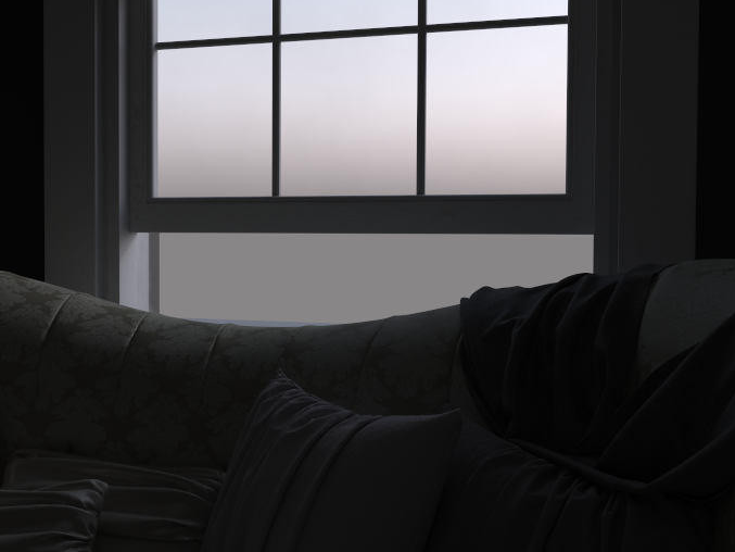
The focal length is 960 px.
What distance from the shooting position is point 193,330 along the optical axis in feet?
7.47

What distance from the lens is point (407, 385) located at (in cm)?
195

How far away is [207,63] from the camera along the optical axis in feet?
9.20

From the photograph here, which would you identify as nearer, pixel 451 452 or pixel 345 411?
pixel 451 452

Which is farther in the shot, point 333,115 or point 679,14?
point 333,115

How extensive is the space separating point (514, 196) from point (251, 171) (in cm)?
77

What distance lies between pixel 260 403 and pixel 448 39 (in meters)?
1.18

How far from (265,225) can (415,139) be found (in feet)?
1.61

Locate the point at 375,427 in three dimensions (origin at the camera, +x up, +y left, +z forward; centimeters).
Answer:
(-26, -1, 166)

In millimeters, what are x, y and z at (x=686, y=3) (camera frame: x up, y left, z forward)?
(646, -758, 2284)

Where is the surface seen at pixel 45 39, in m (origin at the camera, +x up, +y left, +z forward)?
(0.70, 0.96, 2.85)

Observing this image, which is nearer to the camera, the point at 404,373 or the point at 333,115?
the point at 404,373

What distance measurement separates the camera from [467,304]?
205cm

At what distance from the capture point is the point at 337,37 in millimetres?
2674

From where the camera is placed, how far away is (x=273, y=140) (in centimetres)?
274

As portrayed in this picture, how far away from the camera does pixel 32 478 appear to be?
2.07 metres

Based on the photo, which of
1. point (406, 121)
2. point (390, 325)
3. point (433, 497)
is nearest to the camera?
point (433, 497)

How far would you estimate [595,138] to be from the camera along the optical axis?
239cm

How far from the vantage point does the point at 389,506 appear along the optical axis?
1.58 meters

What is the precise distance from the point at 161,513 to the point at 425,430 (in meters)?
0.65

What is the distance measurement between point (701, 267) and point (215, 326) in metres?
1.13

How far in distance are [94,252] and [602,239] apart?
1.45 meters

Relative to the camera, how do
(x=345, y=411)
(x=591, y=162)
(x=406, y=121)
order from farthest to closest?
(x=406, y=121), (x=591, y=162), (x=345, y=411)
